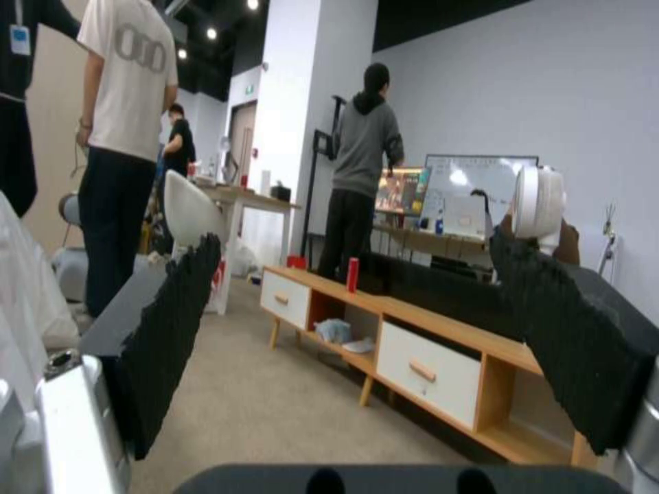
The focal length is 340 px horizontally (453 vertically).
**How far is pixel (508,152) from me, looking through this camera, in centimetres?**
400.7cm

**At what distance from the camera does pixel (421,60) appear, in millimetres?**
4996mm

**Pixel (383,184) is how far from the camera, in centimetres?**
317.4cm

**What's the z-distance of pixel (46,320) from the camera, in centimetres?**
137.1cm

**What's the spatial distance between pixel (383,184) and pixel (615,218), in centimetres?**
227.4cm

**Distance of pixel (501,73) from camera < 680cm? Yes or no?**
yes

